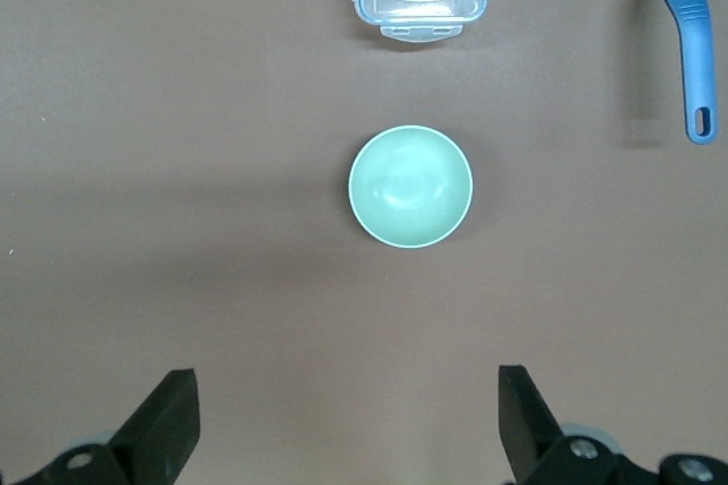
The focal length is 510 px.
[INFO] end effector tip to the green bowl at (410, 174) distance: 445 mm
